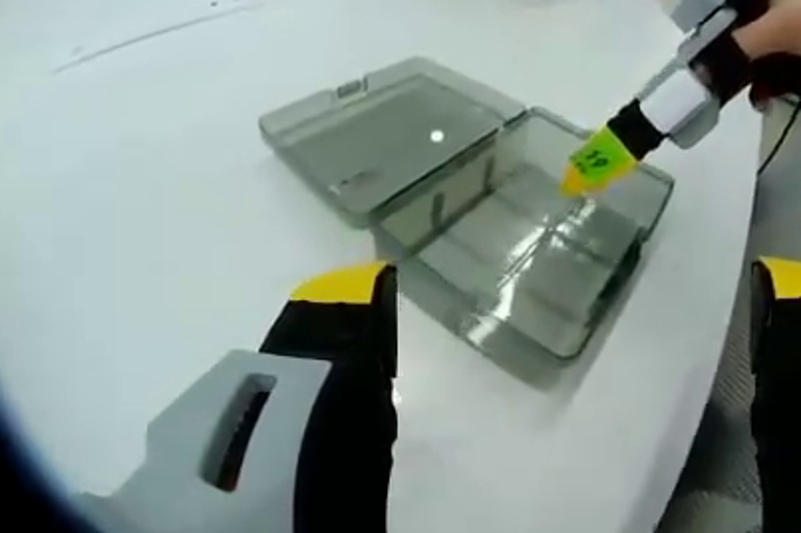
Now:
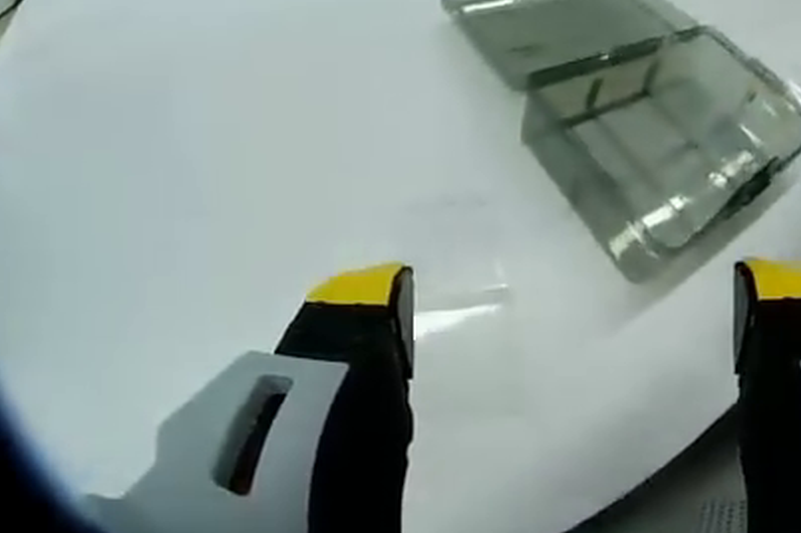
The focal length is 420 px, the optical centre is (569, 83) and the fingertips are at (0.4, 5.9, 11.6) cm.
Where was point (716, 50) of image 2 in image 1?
[550, 130]
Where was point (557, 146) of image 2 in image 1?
[417, 276]
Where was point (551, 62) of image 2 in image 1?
[391, 190]
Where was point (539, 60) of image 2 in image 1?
[376, 188]
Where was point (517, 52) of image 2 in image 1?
[350, 183]
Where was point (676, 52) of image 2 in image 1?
[510, 141]
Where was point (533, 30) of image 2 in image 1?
[361, 152]
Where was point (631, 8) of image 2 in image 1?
[455, 104]
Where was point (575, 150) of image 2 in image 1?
[435, 274]
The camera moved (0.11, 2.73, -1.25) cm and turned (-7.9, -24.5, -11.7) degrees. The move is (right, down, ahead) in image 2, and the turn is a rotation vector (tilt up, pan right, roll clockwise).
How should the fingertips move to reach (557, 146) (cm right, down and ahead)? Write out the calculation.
In image 1: (417, 276)
Lens distortion: too large to triangulate
Depth ≈ 20.6 cm
Right of the camera = (x − centre x) × depth / focal length = (557 − 569) × 20.6 / 420 = -0.6 cm
Down from the camera = (y − centre y) × depth / focal length = (146 − 83) × 20.6 / 420 = 3.1 cm
From the fingertips = (right, down, depth) − fingertips = (-0.6, 3.1, 20.6) − (0.4, 5.9, 11.6) = (-1.0, -2.8, 9.0) cm
Between the fingers? no
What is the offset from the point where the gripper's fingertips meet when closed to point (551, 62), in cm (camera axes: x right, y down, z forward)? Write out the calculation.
In image 1: (391, 190)
Lens distortion: too large to triangulate
Depth ≈ 25.8 cm
Right of the camera = (x − centre x) × depth / focal length = (551 − 569) × 25.8 / 420 = -1.1 cm
Down from the camera = (y − centre y) × depth / focal length = (62 − 83) × 25.8 / 420 = -1.3 cm
From the fingertips = (right, down, depth) − fingertips = (-1.1, -1.3, 25.8) − (0.4, 5.9, 11.6) = (-1.5, -7.2, 14.2) cm
Between the fingers? no
